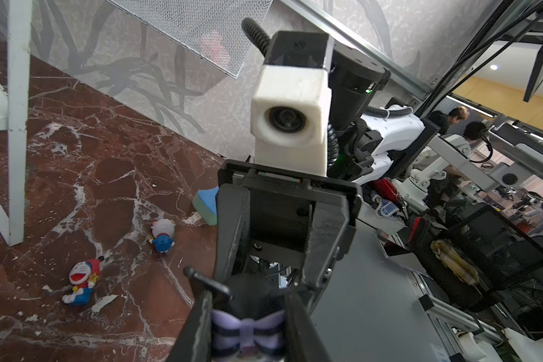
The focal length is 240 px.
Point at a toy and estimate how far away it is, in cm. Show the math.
Location: (84, 272)
Edge pixels: (68, 275), (96, 283)
Size in the image = √((96 − 68)² + (283 − 275)²) = 29 px
Physical size ≈ 3.2 cm
Depth = focal length × physical size / size in the image = 240 × 3.2 / 29 = 26.5 cm
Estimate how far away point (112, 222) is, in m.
0.349
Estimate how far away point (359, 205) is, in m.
0.158
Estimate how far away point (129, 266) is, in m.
0.316
